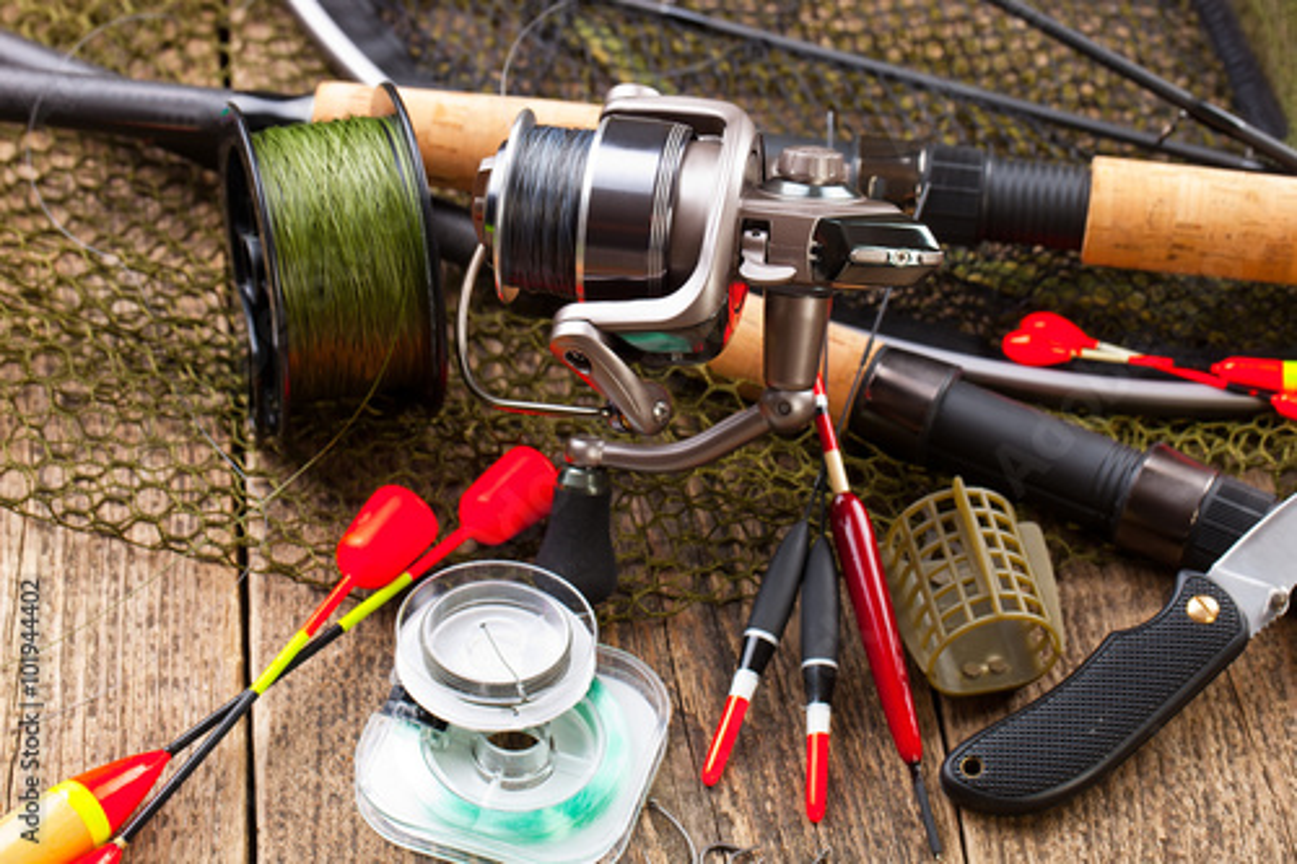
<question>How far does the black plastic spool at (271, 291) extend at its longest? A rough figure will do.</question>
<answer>about 4 inches</answer>
